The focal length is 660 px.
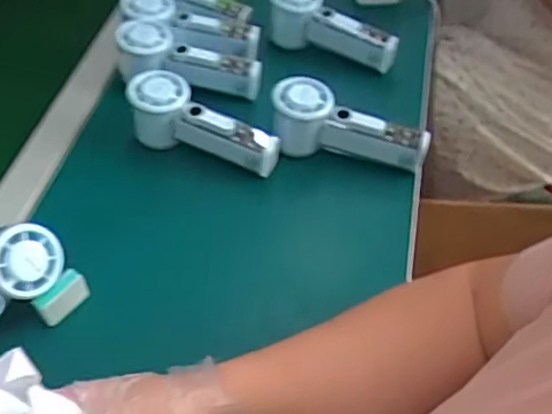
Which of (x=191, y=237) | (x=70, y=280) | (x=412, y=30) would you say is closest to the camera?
(x=70, y=280)

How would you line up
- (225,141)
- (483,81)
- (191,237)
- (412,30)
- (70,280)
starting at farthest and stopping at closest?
(483,81) → (412,30) → (191,237) → (225,141) → (70,280)

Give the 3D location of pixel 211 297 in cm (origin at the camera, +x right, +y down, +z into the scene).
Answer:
(-7.1, 10.0, 72.8)

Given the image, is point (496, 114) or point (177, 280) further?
point (496, 114)

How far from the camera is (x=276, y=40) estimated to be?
31.06 inches

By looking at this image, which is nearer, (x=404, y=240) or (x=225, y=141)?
(x=225, y=141)

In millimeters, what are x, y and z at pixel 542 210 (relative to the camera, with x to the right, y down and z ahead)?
(436, 6, 1083)

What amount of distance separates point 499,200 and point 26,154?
723 mm

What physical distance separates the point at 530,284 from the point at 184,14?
495 mm

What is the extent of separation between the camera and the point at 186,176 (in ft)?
2.200

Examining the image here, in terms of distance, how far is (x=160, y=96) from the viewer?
2.072ft

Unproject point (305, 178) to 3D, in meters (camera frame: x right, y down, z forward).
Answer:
(0.030, -0.029, 0.672)

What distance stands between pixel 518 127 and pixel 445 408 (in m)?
0.713

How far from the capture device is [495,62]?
3.253 ft

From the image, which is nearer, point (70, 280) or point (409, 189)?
point (70, 280)

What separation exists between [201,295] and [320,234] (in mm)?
147

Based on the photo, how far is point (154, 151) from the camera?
0.666 m

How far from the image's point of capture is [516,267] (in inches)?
17.24

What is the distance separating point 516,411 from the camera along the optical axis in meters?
0.298

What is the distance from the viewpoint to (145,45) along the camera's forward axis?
0.688 m

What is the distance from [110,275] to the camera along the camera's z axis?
2.264 ft

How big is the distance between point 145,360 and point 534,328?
1.628 ft

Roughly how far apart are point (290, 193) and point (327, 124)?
0.088 metres
